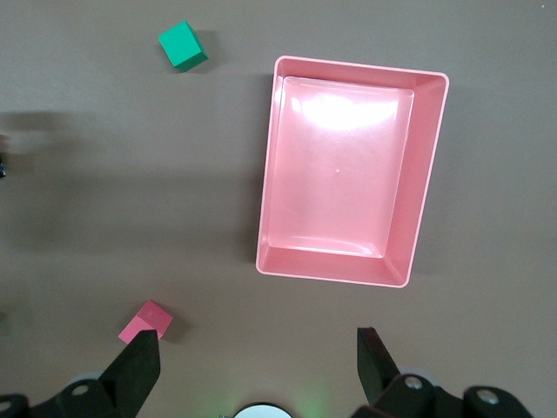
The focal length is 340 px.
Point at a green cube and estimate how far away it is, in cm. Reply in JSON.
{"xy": [183, 47], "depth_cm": 50.1}
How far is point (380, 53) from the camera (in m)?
0.54
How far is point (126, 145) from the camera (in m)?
0.59
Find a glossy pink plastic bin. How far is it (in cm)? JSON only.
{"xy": [354, 128], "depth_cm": 56.5}
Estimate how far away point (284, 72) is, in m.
0.52
